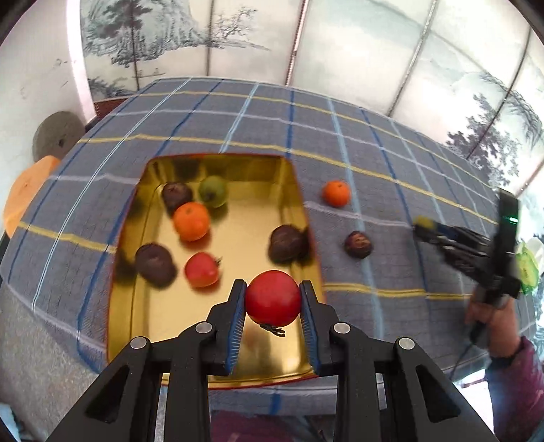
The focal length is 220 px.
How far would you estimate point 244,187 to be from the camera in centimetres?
28.3

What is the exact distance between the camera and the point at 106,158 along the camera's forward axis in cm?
28.7

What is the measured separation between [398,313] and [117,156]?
471 mm

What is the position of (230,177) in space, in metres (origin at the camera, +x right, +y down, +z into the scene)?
(-0.054, -0.057, 0.276)

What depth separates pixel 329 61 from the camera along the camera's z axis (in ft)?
2.325

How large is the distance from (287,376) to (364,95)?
3.375 ft

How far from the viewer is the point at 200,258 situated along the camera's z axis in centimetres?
18.8

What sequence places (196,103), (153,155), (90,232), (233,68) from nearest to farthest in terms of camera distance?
(90,232) → (153,155) → (196,103) → (233,68)

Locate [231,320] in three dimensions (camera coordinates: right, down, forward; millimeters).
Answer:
(-16, 40, 81)

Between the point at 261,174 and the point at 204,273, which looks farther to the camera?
the point at 261,174

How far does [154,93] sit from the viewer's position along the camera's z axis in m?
0.450

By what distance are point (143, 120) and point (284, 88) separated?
1.280 feet

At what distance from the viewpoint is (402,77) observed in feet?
2.211

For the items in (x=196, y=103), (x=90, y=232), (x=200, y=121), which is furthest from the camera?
(x=196, y=103)

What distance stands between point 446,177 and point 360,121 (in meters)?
0.277

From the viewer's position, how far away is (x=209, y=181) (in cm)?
23.3

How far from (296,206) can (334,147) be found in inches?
8.40

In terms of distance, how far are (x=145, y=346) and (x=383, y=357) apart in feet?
0.284

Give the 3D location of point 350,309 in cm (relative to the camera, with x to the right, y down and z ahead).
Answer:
(8.1, 9.1, 20.2)

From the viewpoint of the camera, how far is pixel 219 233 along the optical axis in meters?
0.238

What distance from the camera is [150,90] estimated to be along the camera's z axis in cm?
46.0

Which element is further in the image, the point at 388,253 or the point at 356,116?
the point at 356,116
